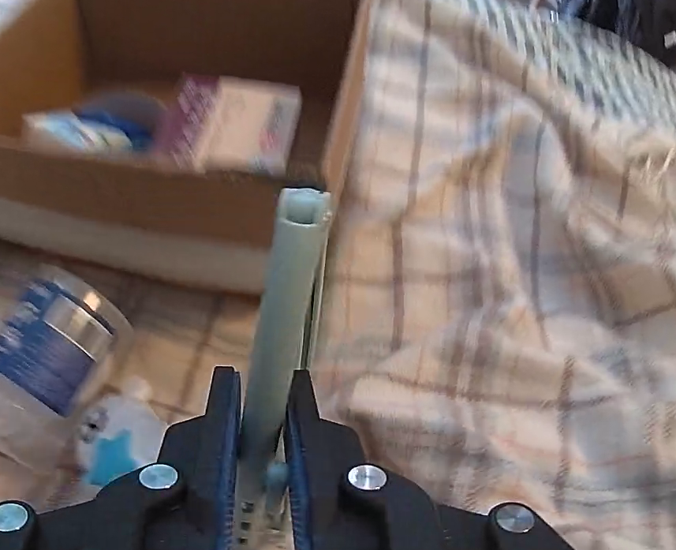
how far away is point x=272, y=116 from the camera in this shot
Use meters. 0.262 m
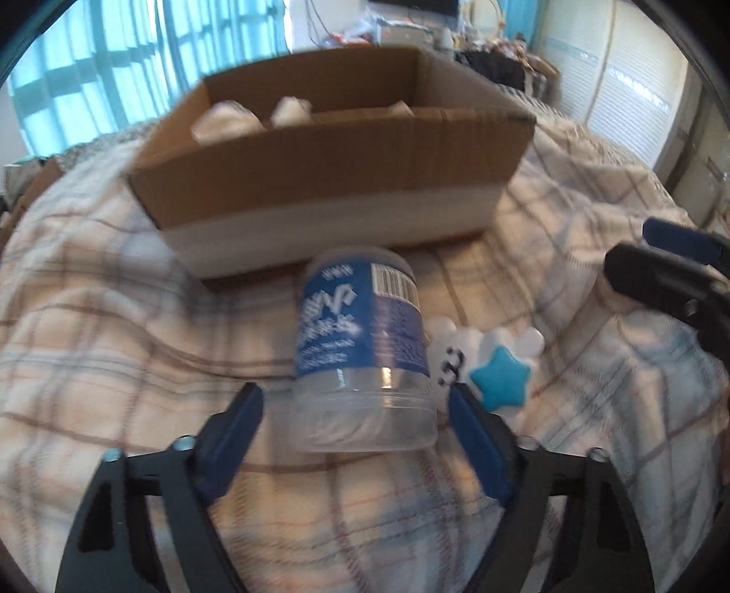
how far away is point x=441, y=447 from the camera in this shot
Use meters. 0.123 m
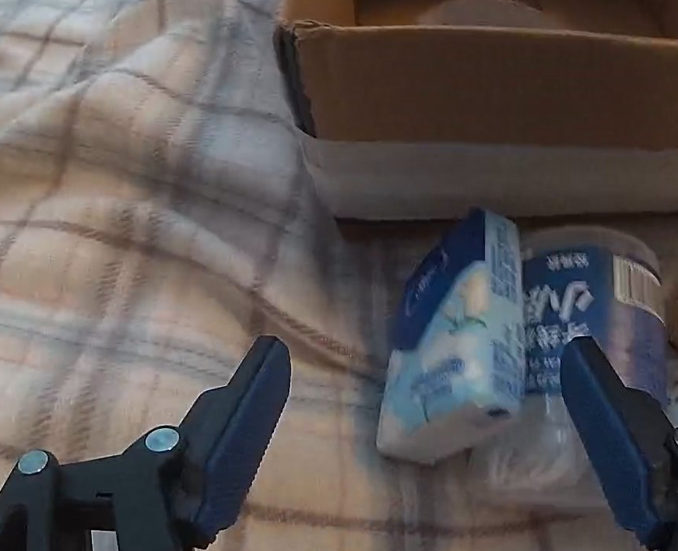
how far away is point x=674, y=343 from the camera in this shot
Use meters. 0.155 m
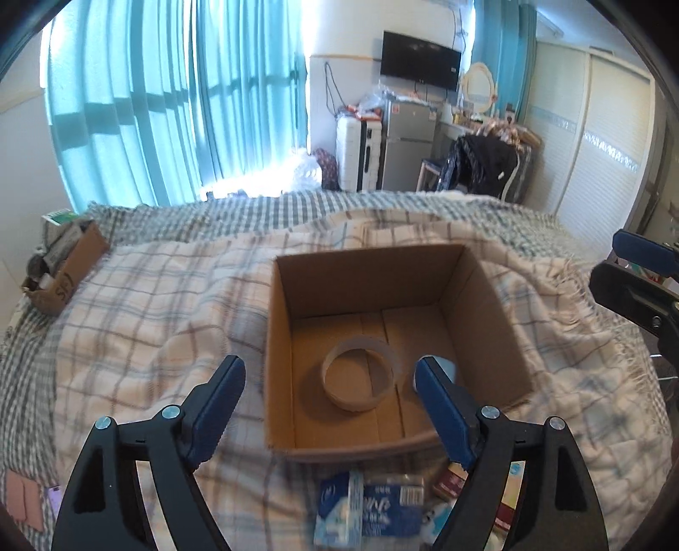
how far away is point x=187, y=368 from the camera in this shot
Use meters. 0.244 m
